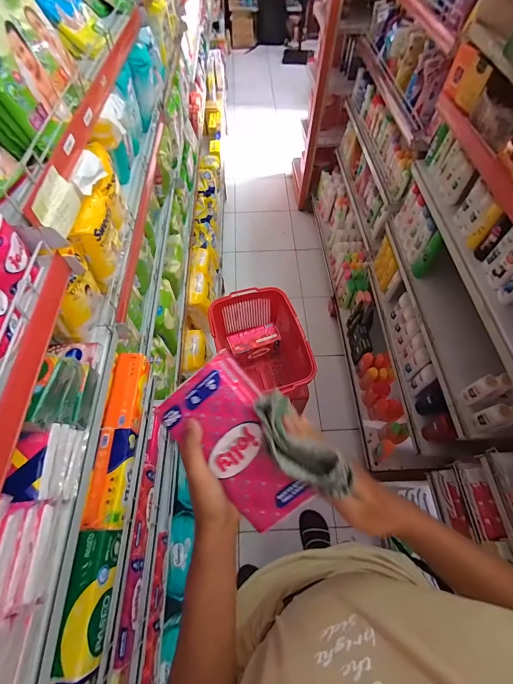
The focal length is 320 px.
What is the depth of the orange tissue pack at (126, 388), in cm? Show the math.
Endpoints: (134, 353), (120, 429)
Physical size ~ 17.0 cm
Size in pixels = sqrt((134 - 120)**2 + (429 - 353)**2) = 77 px
Distance from the camera = focal length * physical size / size in pixels = 320 * 17.0 / 77 = 70.6 cm
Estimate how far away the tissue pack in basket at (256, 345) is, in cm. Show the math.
Endpoints: (230, 351), (280, 334)
Physical size ~ 19.9 cm
Size in pixels = sqrt((280 - 230)**2 + (351 - 334)**2) = 53 px
Distance from the camera = focal length * physical size / size in pixels = 320 * 19.9 / 53 = 120.2 cm
